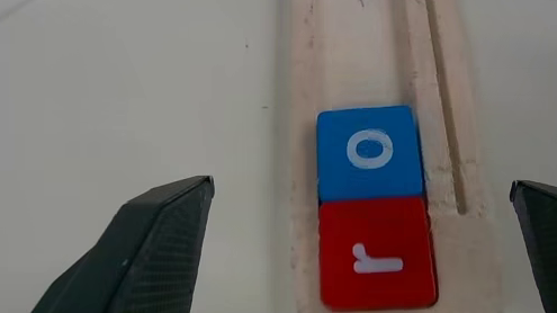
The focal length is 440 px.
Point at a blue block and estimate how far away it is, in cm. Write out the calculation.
Pixel: (368, 146)
Opposite edges: (317, 156), (419, 149)
Apparent span = √((419 - 317)² + (156 - 149)²) = 102 px
True span ≈ 3.4 cm
Distance from the camera = focal length × true span / apparent span = 440 × 3.4 / 102 = 14.7 cm
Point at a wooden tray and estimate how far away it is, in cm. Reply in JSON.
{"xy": [378, 35], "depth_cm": 18.5}
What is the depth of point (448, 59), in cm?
17.2
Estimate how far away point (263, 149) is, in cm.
17.2
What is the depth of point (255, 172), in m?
0.168
